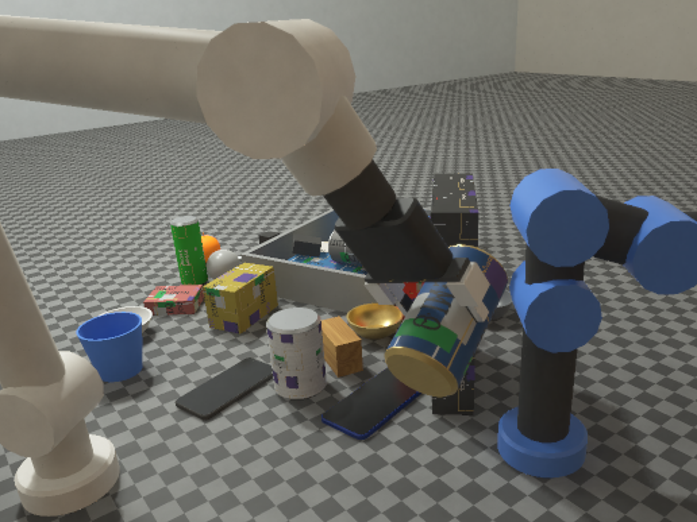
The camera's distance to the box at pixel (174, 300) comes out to 111.6 cm.
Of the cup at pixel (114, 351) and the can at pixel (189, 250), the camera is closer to the cup.
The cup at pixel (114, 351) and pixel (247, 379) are 19.6 cm apart.
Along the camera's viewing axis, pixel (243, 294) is 103.2 cm out.
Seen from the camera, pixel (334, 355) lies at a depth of 88.7 cm.
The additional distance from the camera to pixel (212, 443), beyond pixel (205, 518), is 11.9 cm.
